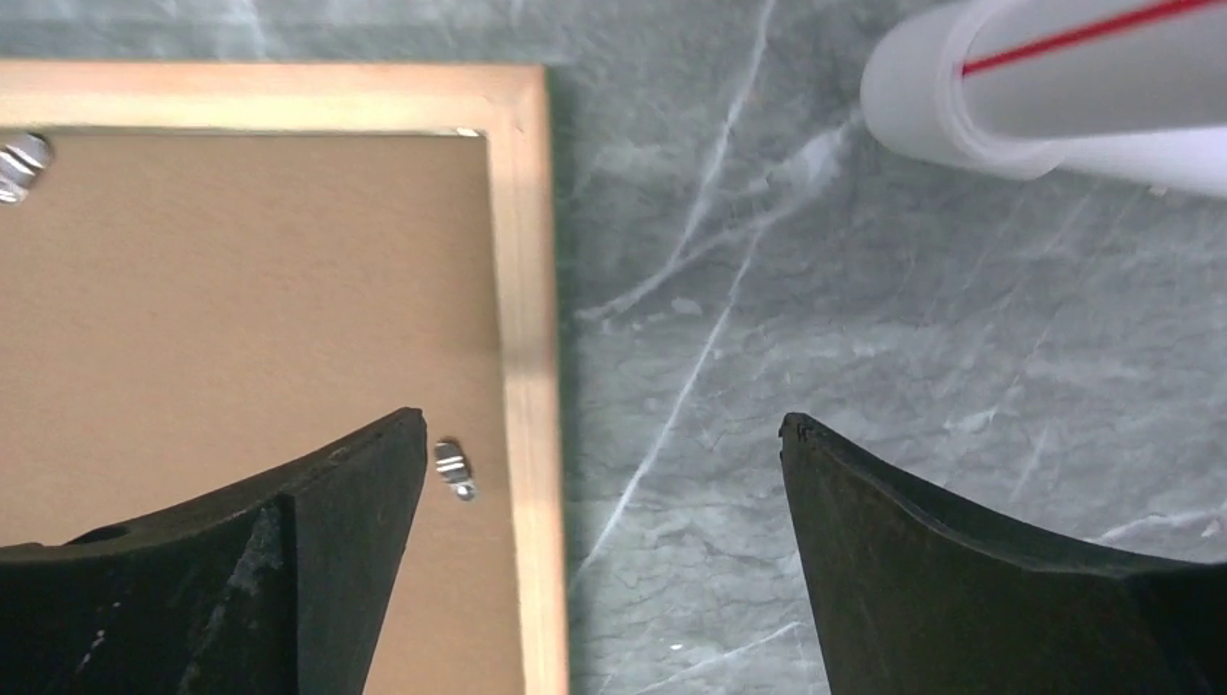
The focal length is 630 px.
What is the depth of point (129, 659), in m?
0.06
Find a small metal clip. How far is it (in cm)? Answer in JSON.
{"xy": [453, 469], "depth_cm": 20.2}
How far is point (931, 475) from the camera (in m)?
0.21
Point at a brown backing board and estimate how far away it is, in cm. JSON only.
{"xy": [266, 285], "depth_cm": 18.3}
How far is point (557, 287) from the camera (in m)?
0.19
